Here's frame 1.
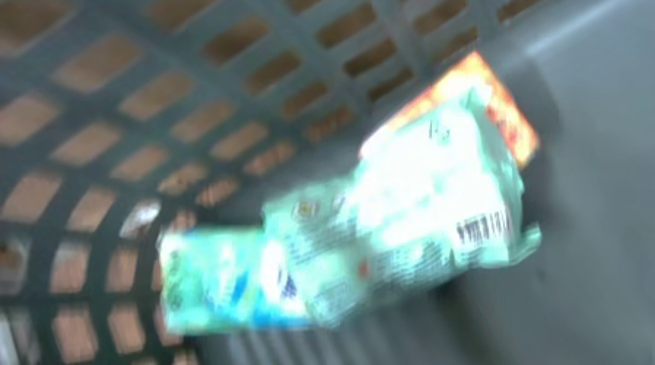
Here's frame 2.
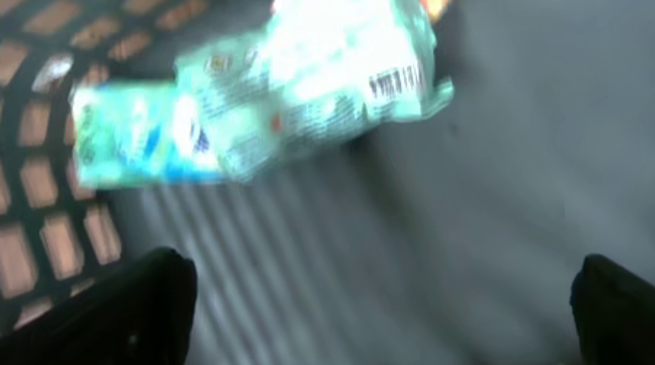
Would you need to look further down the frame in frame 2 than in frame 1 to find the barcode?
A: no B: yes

A

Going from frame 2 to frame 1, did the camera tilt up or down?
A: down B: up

B

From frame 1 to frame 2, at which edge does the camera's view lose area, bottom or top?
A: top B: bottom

A

